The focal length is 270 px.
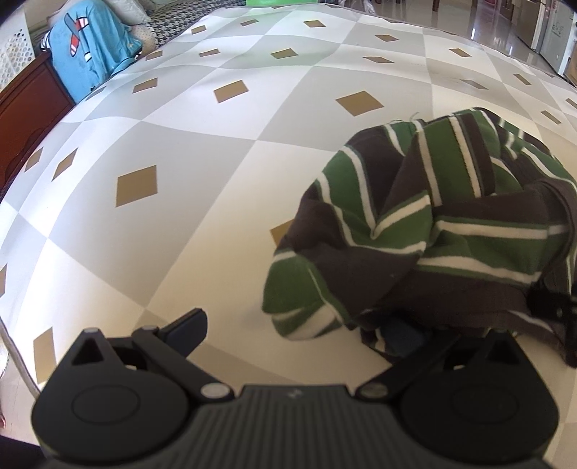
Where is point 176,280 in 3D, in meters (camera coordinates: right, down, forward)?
(-0.083, 0.022, 0.178)

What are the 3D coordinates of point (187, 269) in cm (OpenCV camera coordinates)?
(-7.6, 1.5, 18.2)

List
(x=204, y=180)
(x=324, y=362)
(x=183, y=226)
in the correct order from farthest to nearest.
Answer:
1. (x=204, y=180)
2. (x=183, y=226)
3. (x=324, y=362)

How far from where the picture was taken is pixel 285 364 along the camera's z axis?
151 mm

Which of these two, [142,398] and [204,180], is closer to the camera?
[142,398]

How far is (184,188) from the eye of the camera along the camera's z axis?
221 mm

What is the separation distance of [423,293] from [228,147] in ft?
0.732

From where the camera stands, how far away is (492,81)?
0.323 meters

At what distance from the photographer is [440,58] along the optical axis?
0.368 metres

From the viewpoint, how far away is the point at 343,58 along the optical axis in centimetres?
35.0

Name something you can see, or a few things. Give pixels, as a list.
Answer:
- blue garment (90, 54)

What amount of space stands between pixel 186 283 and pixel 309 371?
0.101 m

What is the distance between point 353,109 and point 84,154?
33.3 cm

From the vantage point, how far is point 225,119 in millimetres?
273

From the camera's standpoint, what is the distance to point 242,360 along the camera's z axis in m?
0.153

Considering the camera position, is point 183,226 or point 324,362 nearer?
point 324,362

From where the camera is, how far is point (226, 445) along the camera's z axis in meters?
0.041

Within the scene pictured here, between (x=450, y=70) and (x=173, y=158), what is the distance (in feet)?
1.544
